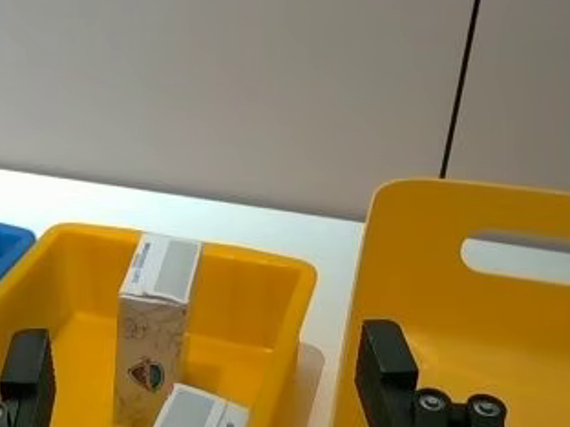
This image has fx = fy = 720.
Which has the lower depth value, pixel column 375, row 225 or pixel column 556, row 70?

Pixel column 375, row 225.

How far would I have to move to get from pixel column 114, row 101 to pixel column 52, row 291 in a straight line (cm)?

Roughly 22.9 centimetres.

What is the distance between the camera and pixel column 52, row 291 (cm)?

Roughly 44.1 centimetres.

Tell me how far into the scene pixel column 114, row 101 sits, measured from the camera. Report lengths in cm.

Roughly 61.6 centimetres.

